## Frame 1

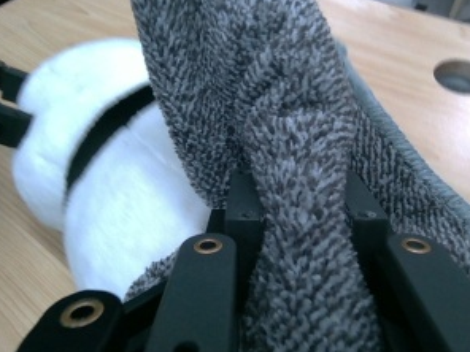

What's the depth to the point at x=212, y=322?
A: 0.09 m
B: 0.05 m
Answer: B: 0.05 m
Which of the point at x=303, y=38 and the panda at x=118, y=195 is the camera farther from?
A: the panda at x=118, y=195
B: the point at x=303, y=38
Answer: A: the panda at x=118, y=195
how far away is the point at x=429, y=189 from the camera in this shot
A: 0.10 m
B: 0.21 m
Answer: A: 0.10 m
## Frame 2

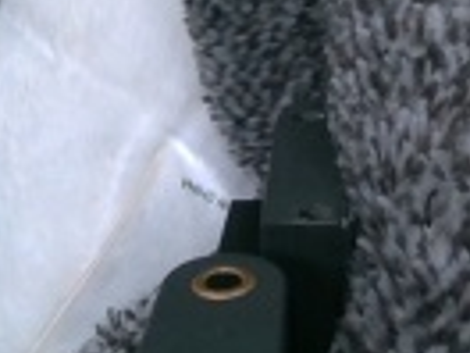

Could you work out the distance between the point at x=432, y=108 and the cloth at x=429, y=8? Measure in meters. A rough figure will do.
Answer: 0.01 m
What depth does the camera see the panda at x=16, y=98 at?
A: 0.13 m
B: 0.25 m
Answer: A: 0.13 m
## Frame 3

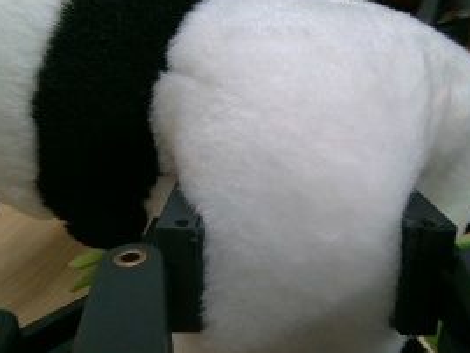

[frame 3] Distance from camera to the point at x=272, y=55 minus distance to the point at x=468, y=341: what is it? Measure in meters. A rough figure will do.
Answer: 0.03 m
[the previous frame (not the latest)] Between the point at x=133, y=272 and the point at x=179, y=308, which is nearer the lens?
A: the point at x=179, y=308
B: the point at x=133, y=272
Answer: A: the point at x=179, y=308
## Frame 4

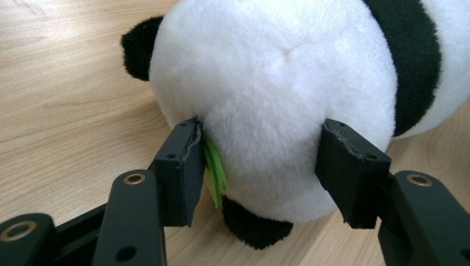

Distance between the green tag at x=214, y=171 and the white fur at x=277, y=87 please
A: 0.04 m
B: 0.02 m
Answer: A: 0.04 m
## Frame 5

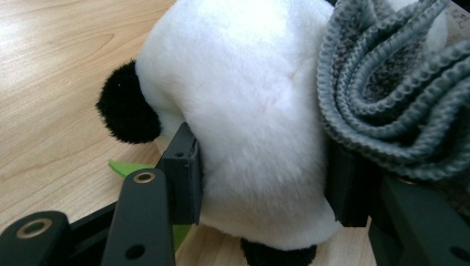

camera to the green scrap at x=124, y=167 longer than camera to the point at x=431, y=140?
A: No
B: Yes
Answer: B: Yes
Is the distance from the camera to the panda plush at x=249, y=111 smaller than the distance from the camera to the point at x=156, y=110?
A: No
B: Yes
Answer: B: Yes
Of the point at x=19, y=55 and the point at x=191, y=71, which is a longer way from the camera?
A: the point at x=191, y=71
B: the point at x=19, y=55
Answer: B: the point at x=19, y=55
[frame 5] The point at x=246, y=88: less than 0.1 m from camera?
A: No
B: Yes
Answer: B: Yes
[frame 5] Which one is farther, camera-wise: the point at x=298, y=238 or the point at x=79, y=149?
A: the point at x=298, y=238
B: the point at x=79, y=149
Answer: B: the point at x=79, y=149
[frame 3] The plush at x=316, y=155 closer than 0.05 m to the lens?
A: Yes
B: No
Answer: B: No
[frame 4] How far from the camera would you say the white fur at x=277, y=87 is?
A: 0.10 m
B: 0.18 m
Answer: A: 0.10 m
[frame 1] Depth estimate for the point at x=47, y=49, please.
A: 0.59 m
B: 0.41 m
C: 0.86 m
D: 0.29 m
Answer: B: 0.41 m
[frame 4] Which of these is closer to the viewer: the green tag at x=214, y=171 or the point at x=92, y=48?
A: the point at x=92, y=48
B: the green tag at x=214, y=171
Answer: B: the green tag at x=214, y=171
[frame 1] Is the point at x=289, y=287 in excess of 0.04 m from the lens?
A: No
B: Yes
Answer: B: Yes
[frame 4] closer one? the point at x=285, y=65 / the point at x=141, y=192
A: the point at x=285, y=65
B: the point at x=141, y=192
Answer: B: the point at x=141, y=192
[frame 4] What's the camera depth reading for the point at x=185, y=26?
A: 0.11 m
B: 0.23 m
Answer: A: 0.11 m
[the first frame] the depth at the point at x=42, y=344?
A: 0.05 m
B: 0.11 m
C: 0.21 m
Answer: A: 0.05 m
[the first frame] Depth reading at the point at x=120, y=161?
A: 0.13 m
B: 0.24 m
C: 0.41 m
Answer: A: 0.13 m
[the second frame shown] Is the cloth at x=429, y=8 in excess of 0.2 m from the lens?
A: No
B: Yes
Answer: A: No
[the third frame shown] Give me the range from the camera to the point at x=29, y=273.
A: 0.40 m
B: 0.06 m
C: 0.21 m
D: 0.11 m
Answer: C: 0.21 m
